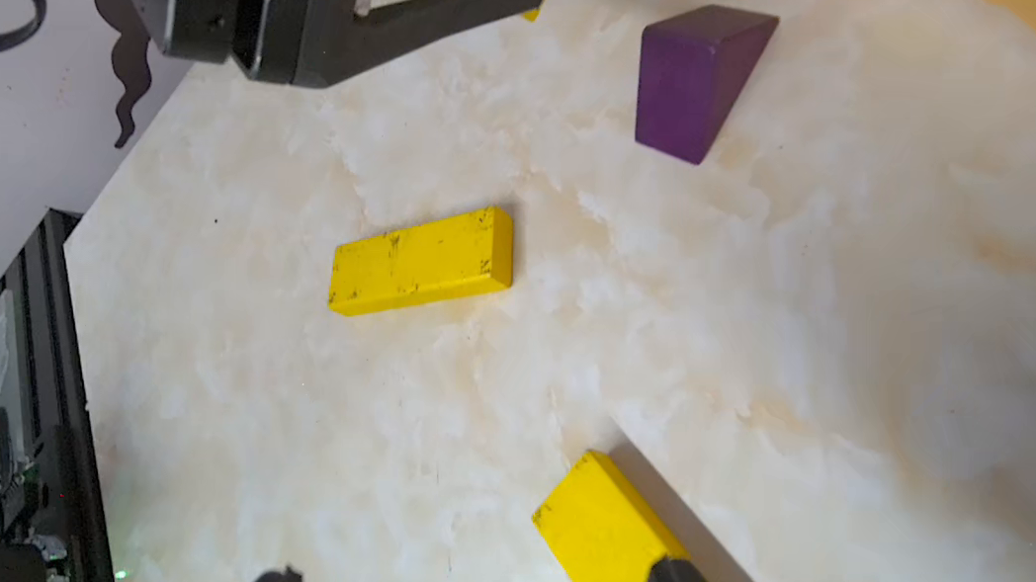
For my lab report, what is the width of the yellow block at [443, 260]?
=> 3.2 centimetres
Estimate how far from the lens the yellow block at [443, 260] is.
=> 27.3 centimetres
